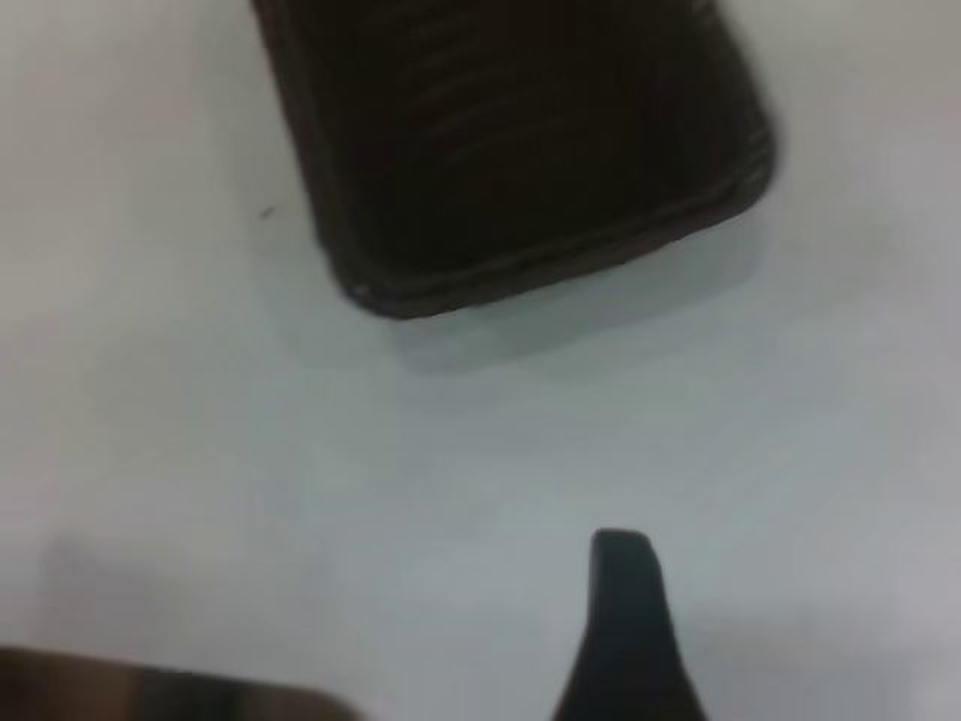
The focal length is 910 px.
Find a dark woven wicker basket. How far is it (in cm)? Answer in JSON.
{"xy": [524, 150], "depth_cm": 46.9}
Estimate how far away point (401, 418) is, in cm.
45.0
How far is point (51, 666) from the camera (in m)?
0.449
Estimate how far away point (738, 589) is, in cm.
40.5
